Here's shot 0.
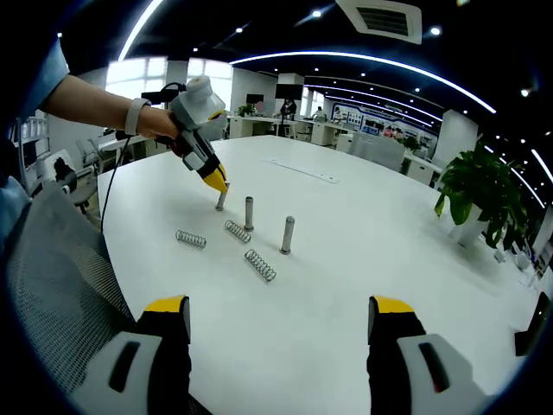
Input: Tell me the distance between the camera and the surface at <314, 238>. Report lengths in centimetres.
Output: 31.0cm
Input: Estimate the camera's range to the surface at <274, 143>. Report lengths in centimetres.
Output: 100.5cm
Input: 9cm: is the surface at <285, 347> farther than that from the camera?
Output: yes
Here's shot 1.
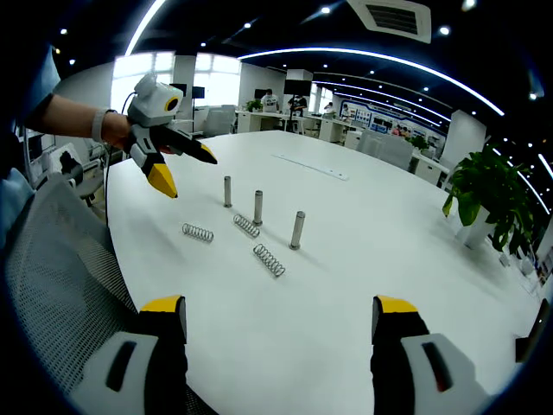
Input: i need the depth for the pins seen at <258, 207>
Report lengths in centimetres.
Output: 28.7cm
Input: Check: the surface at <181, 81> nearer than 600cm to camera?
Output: yes
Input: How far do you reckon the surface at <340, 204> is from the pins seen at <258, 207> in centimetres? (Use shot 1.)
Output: 20.7cm
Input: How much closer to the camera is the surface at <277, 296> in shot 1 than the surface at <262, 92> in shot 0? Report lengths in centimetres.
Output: 510.3cm
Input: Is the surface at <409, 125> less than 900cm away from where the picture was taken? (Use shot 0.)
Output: yes
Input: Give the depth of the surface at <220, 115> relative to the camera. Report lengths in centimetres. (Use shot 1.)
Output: 234.8cm
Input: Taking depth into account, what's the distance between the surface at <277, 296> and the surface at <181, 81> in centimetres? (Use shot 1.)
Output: 509.3cm
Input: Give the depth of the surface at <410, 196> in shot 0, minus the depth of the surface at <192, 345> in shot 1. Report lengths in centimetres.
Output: 44.5cm
